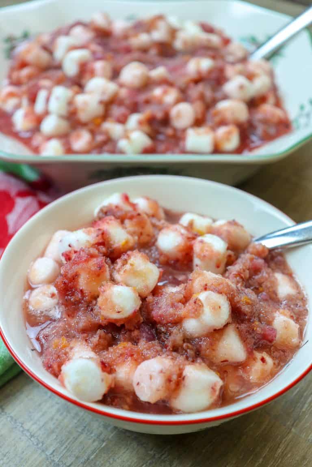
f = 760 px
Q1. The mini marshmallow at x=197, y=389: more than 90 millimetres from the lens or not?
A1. yes

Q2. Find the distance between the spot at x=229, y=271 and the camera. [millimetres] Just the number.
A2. 259

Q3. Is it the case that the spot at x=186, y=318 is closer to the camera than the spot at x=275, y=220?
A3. yes

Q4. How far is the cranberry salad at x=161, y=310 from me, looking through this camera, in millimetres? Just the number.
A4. 238

